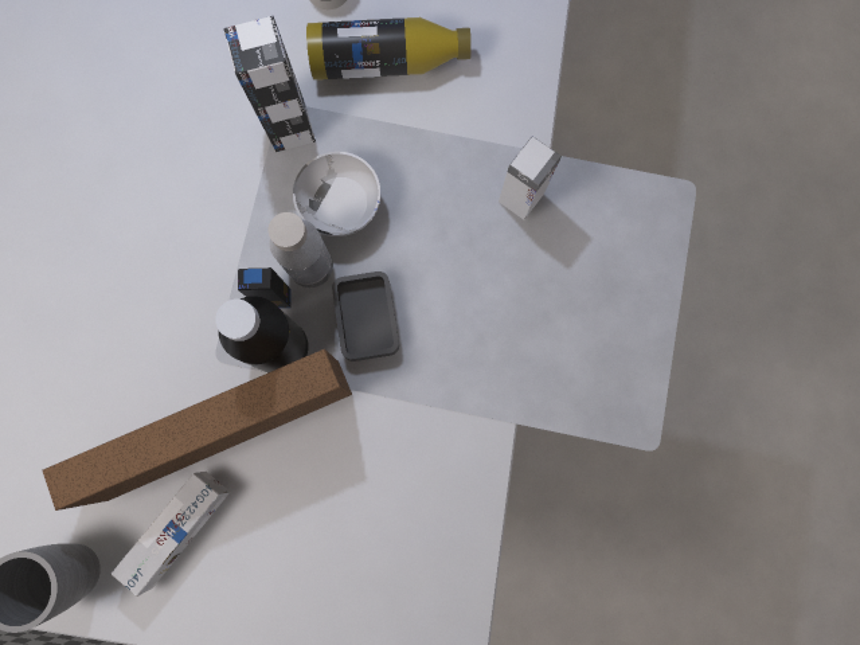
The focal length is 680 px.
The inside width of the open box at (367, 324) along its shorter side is 46 mm.
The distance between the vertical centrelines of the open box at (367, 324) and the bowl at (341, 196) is 119 mm.
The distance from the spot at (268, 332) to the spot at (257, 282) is 68 mm.
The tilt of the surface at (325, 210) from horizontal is 0 degrees.
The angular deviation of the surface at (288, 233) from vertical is 90 degrees.
